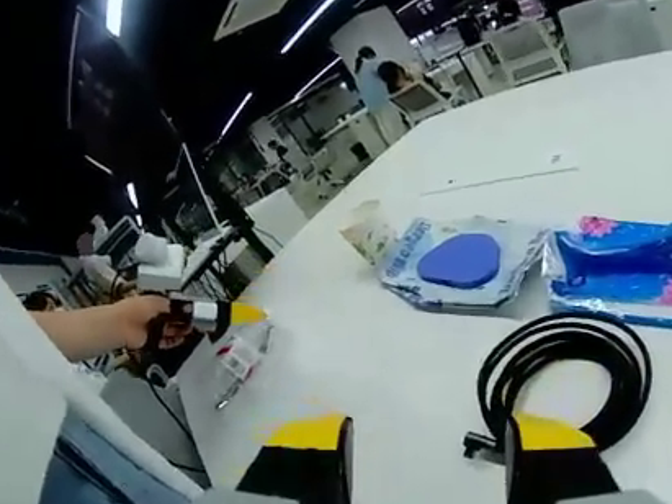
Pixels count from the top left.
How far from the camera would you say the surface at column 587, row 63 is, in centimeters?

101.9 centimeters

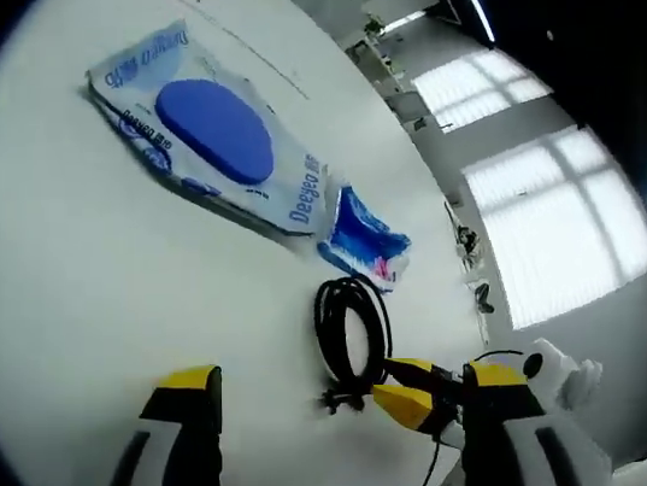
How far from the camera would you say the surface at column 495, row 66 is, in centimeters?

247.2 centimeters

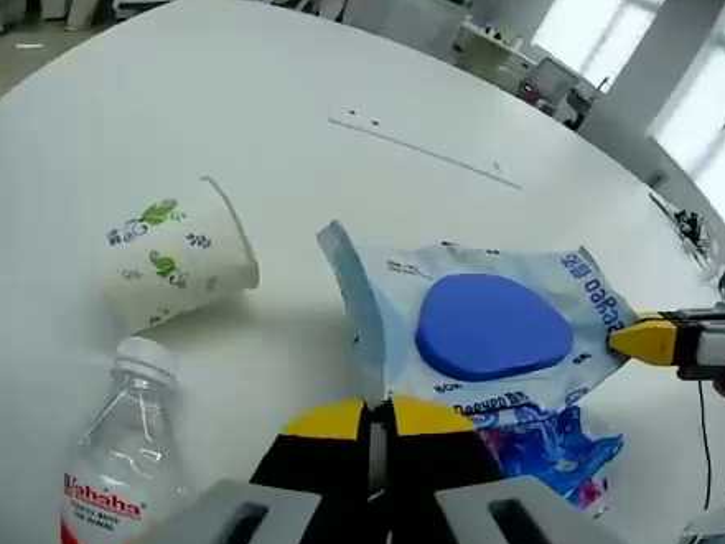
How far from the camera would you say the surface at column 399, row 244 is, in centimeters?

29.3 centimeters

